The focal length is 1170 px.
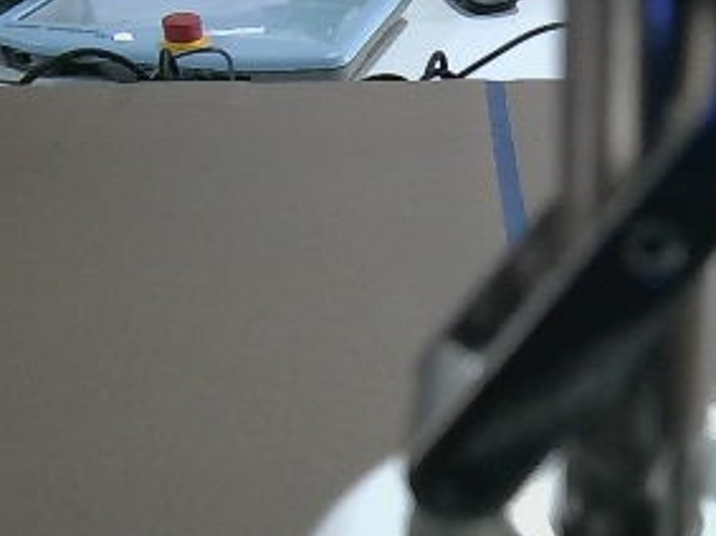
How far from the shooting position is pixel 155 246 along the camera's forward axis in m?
0.50

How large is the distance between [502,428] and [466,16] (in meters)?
0.94

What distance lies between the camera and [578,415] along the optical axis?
133mm

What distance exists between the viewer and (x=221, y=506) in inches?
13.92

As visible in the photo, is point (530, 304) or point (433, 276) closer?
point (530, 304)

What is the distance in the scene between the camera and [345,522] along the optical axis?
0.18m

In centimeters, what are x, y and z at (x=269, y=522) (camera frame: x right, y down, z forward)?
(-2.6, 7.5, 34.7)

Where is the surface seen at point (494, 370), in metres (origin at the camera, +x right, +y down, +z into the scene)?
(0.016, 0.012, 0.133)

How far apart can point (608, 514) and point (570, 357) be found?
0.082ft

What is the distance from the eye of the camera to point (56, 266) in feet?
1.59

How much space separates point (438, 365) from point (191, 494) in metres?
0.23

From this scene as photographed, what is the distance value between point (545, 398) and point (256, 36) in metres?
0.83

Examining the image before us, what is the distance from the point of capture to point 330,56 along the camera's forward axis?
0.89 meters

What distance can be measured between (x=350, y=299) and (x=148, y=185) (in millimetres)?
138

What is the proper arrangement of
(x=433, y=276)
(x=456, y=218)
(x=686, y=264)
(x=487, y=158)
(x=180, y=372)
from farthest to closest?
1. (x=487, y=158)
2. (x=456, y=218)
3. (x=433, y=276)
4. (x=180, y=372)
5. (x=686, y=264)

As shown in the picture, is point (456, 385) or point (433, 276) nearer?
point (456, 385)

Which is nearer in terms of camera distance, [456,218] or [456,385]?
[456,385]

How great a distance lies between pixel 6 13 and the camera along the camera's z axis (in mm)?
997

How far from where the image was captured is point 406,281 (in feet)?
1.52

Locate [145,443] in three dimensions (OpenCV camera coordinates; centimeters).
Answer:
(-6.7, 5.7, 38.3)

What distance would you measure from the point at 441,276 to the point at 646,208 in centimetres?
34.6

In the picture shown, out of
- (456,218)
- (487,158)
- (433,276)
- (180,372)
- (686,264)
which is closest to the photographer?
(686,264)

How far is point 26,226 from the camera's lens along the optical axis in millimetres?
517
